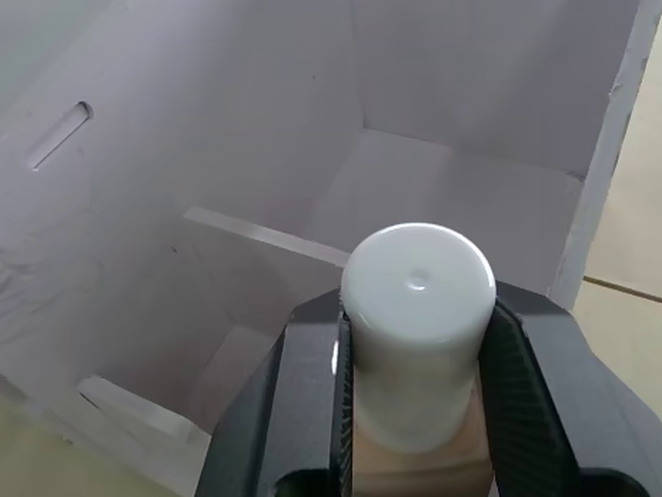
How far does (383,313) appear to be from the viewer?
0.081 metres

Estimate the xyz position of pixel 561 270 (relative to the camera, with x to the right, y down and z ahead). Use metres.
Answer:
(0.043, 0.004, 0.101)

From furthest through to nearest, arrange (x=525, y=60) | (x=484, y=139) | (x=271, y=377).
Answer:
1. (x=484, y=139)
2. (x=525, y=60)
3. (x=271, y=377)

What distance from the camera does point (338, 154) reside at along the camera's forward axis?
0.254 m

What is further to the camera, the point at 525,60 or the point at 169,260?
the point at 525,60

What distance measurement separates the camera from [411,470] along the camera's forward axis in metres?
0.108

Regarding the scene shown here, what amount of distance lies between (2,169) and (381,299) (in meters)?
0.083

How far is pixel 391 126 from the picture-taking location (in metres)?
0.258

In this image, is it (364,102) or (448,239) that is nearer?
(448,239)

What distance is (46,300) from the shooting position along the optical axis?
129mm

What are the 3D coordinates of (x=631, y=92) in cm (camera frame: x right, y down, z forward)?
(6.1, -3.2, 11.1)

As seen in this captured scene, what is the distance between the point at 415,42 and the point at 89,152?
14.0 centimetres

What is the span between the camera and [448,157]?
0.811 ft

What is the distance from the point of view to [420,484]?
108 mm

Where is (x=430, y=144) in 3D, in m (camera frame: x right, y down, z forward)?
(0.045, -0.047, 0.253)

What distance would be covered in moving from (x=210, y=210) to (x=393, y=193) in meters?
0.099

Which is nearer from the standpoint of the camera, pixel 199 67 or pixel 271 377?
pixel 271 377

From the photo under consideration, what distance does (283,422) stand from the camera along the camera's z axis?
0.210 feet

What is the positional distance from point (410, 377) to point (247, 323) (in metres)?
0.122

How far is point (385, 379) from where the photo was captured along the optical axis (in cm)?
9.0

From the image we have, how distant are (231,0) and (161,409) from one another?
0.114 metres

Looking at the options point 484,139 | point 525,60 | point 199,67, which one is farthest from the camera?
point 484,139

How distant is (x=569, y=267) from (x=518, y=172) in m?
0.145
